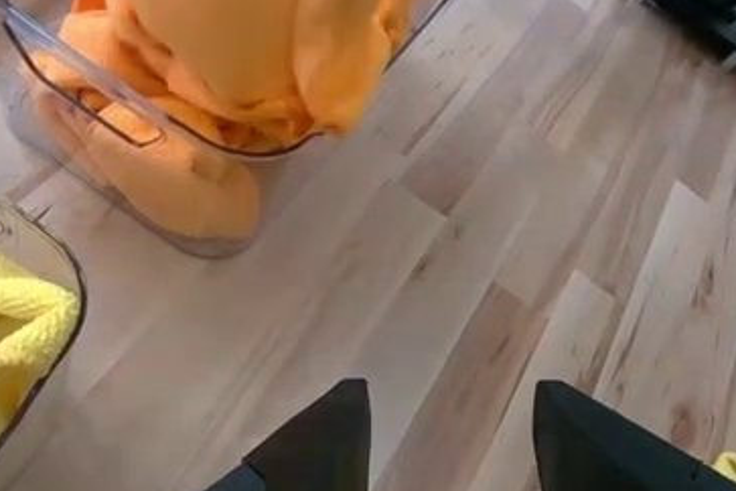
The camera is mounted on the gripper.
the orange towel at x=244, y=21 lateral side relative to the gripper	left
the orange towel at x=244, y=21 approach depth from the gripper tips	7.2 inches
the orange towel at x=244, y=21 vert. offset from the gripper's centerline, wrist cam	up by 2.8 inches
